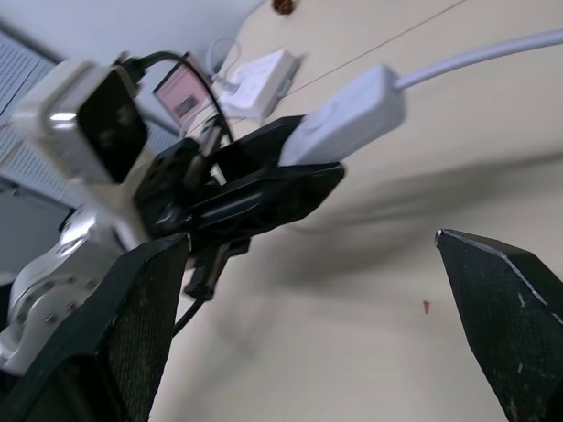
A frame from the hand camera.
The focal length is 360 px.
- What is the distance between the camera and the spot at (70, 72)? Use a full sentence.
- In camera coordinates, the spot at (70, 72) has a depth of 152 mm.
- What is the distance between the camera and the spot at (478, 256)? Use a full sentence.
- In camera coordinates, the spot at (478, 256) has a depth of 82 mm.
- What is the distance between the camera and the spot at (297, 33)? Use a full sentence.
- In camera coordinates, the spot at (297, 33) has a depth of 518 mm.
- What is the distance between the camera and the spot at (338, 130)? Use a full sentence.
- In camera coordinates, the spot at (338, 130) has a depth of 136 mm.
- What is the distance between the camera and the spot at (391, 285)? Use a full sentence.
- In camera coordinates, the spot at (391, 285) has a depth of 195 mm.
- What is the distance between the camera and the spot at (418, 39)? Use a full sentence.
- In camera coordinates, the spot at (418, 39) has a depth of 292 mm.
